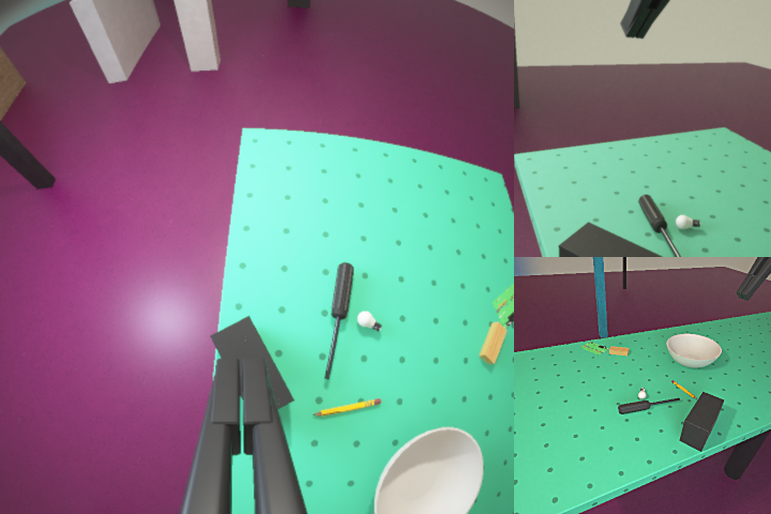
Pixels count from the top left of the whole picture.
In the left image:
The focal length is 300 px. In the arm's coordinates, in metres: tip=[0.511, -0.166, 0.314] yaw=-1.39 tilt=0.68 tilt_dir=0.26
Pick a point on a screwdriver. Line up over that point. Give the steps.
Screwdriver: at (340, 305)
Spot straight below the gripper: (255, 371)
Offset right in the picture ≈ 0.112 m
Offset up in the picture ≈ 0.080 m
Picture right, in the arm's axes = (cos(yaw), sin(yaw)) = (cos(-1.39), sin(-1.39)) = (0.180, -0.984)
Picture up, in the arm's axes = (-sin(yaw), cos(yaw)) = (0.984, 0.180)
Move = offset right · picture right + offset up · picture up = 0.112 · (0.180, -0.984) + 0.080 · (0.984, 0.180) = (0.099, -0.096) m
Goal = tip + move = (0.511, -0.166) + (0.099, -0.096) = (0.610, -0.262) m
Distance to move = √(0.099² + (-0.096)²) = 0.138 m
Lined up before the move (within 0.02 m)? 0.138 ≥ 0.02, so no
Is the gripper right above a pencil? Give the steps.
Pencil: at (349, 408)
Spot straight below the gripper: (255, 371)
Offset right in the picture ≈ 0.122 m
Offset up in the picture ≈ -0.055 m
Picture right, in the arm's axes = (cos(yaw), sin(yaw)) = (cos(-1.39), sin(-1.39)) = (0.180, -0.984)
Picture up, in the arm's axes = (-sin(yaw), cos(yaw)) = (0.984, 0.180)
Move = offset right · picture right + offset up · picture up = 0.122 · (0.180, -0.984) + (-0.055) · (0.984, 0.180) = (-0.032, -0.130) m
Goal = tip + move = (0.511, -0.166) + (-0.032, -0.130) = (0.479, -0.296) m
Distance to move = √((-0.032)² + (-0.130)²) = 0.134 m
Lined up (within 0.02 m)? 0.134 ≥ 0.02, so no
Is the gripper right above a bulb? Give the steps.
Bulb: at (368, 321)
Spot straight below the gripper: (255, 371)
Offset right in the picture ≈ 0.151 m
Offset up in the picture ≈ 0.059 m
Picture right, in the arm's axes = (cos(yaw), sin(yaw)) = (cos(-1.39), sin(-1.39)) = (0.180, -0.984)
Picture up, in the arm's axes = (-sin(yaw), cos(yaw)) = (0.984, 0.180)
Move = offset right · picture right + offset up · picture up = 0.151 · (0.180, -0.984) + 0.059 · (0.984, 0.180) = (0.085, -0.138) m
Goal = tip + move = (0.511, -0.166) + (0.085, -0.138) = (0.596, -0.304) m
Distance to move = √(0.085² + (-0.138)²) = 0.162 m
Lined up (within 0.02 m)? 0.162 ≥ 0.02, so no
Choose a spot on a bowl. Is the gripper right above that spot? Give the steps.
Bowl: at (428, 486)
Spot straight below the gripper: (255, 371)
Offset right in the picture ≈ 0.253 m
Offset up in the picture ≈ -0.195 m
Picture right, in the arm's axes = (cos(yaw), sin(yaw)) = (cos(-1.39), sin(-1.39)) = (0.180, -0.984)
Picture up, in the arm's axes = (-sin(yaw), cos(yaw)) = (0.984, 0.180)
Move = offset right · picture right + offset up · picture up = 0.253 · (0.180, -0.984) + (-0.195) · (0.984, 0.180) = (-0.146, -0.284) m
Goal = tip + move = (0.511, -0.166) + (-0.146, -0.284) = (0.365, -0.450) m
Distance to move = √((-0.146)² + (-0.284)²) = 0.319 m
Lined up (within 0.02 m)? 0.319 ≥ 0.02, so no
